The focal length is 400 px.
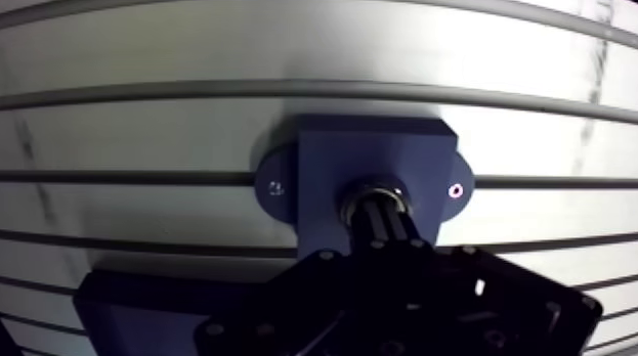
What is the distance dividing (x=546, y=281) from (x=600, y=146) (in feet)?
0.511

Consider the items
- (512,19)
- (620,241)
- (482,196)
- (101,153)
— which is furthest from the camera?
(620,241)

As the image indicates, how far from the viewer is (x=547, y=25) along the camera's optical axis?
17.4 centimetres

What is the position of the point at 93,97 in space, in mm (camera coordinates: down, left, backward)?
(-44, 123, -187)

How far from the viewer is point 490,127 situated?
200mm

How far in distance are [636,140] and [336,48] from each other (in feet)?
0.714

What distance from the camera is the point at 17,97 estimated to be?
18.2 cm

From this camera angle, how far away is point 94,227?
0.722ft

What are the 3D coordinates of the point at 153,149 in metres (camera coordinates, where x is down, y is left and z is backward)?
(-0.015, 0.089, -0.198)

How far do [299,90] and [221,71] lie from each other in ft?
0.130

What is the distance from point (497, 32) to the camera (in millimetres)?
176

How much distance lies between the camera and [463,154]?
207 millimetres

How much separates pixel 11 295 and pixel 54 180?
14.8cm

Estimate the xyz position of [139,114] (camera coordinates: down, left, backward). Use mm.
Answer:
(-34, 93, -189)

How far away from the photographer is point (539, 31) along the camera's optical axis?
0.574 feet

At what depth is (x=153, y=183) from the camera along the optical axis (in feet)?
0.687

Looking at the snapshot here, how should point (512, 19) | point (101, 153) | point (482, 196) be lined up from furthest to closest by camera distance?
point (482, 196) > point (101, 153) > point (512, 19)

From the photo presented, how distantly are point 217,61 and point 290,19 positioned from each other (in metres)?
0.040

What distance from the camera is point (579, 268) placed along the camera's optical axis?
25.7cm

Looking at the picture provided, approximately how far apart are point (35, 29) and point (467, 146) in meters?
0.247

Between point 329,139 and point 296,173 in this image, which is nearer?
point 329,139

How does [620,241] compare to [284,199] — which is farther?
[620,241]

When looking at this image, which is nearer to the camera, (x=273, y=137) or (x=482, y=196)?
(x=273, y=137)
